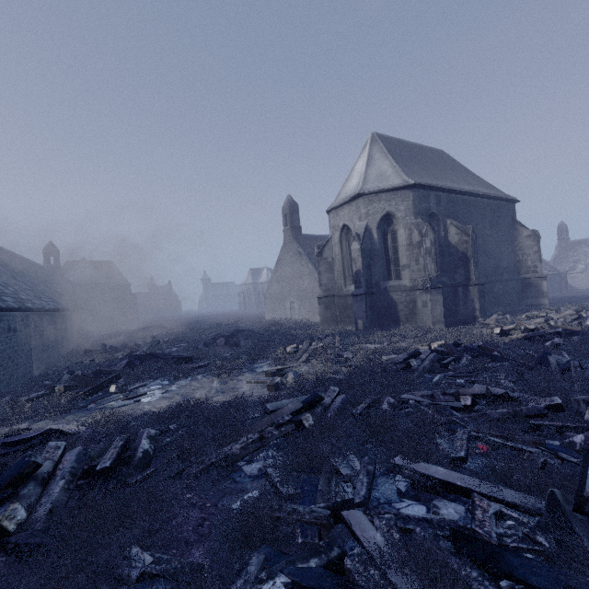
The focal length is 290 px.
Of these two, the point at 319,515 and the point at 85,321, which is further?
the point at 85,321

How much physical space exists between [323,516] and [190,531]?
1416 mm

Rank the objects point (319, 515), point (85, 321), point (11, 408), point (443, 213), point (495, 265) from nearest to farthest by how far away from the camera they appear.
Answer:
point (319, 515) → point (11, 408) → point (443, 213) → point (495, 265) → point (85, 321)

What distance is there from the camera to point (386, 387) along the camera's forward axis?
616 centimetres

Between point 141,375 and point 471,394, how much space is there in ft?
28.9

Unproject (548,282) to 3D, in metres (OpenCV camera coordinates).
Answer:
(36.81, -1.80, 42.75)

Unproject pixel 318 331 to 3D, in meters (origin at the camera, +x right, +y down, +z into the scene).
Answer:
(1.35, 2.06, 16.25)

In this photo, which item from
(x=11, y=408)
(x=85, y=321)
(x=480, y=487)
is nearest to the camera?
(x=480, y=487)

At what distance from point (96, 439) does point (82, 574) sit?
10.7ft

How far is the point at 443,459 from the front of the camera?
3.58m

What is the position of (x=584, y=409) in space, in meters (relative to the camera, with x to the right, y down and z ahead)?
(4.02, 1.59, 4.07)

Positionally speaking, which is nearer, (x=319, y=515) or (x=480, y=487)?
(x=319, y=515)

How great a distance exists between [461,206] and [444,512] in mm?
17919

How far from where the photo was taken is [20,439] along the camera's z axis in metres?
4.54

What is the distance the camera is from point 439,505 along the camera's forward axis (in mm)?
3062

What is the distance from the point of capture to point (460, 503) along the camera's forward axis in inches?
123

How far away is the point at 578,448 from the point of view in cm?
370

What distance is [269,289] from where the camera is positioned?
1379 inches

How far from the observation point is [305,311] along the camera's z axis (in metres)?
28.0

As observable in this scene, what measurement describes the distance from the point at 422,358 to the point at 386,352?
149 centimetres

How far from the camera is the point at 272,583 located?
2170 mm

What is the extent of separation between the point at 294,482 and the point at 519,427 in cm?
328

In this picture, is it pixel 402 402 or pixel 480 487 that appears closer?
pixel 480 487
